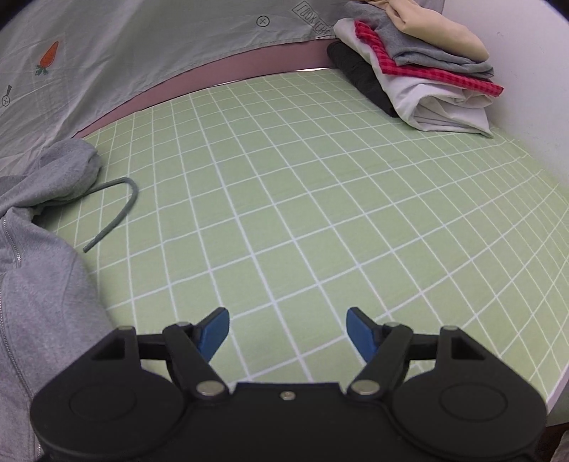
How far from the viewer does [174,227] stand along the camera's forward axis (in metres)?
0.24

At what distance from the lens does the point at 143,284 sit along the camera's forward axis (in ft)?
0.67

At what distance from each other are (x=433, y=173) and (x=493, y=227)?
4.07 inches

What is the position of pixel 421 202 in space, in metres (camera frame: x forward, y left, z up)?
(0.264, -0.144, 0.048)

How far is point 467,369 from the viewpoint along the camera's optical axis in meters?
0.06

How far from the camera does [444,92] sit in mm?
318

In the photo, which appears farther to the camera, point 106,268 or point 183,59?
point 183,59

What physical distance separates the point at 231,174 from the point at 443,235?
0.24 meters

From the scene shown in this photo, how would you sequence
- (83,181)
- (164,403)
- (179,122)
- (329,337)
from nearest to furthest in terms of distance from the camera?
(164,403) → (329,337) → (83,181) → (179,122)

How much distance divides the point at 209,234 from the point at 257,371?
129mm

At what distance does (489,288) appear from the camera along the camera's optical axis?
8.02 inches

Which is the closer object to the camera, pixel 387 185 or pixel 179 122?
pixel 387 185

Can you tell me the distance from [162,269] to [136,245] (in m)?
0.05

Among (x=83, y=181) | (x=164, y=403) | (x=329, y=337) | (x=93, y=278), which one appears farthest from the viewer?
(x=83, y=181)

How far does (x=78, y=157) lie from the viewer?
26.4 cm

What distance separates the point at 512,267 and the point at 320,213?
0.738ft

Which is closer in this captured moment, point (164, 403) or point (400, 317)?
point (164, 403)

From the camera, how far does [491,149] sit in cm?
35.3

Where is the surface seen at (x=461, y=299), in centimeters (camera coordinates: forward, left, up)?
(19.9, -15.3, -4.7)

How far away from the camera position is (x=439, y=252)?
0.742ft

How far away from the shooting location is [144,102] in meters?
0.41

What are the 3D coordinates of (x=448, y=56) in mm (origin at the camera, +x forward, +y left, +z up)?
(286, -254, 306)

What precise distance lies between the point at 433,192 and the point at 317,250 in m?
0.17
